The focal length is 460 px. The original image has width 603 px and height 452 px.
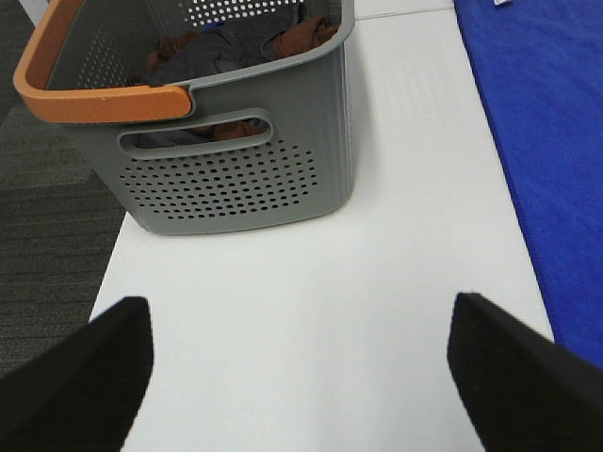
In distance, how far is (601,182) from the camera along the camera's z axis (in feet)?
1.472

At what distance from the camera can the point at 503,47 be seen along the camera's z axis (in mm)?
600

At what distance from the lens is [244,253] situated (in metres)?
0.458

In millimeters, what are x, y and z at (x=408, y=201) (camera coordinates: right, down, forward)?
(110, -4, 469)

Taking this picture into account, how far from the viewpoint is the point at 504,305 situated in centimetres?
38.5

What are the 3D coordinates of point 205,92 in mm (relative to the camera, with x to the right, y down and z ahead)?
(-65, -78, 321)

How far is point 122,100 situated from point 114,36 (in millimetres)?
256

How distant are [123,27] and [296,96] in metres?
0.323

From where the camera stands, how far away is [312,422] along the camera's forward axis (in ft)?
1.150

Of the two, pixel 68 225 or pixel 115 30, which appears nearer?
pixel 115 30

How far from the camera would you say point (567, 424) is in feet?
0.241

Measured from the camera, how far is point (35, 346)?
1.261 metres

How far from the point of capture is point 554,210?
0.437m

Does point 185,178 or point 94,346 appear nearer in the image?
point 94,346

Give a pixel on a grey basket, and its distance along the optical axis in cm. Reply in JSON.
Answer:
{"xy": [235, 179], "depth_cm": 40.1}

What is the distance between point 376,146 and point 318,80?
204mm

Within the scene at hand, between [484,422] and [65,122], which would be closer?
[484,422]

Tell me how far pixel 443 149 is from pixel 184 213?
0.281 meters
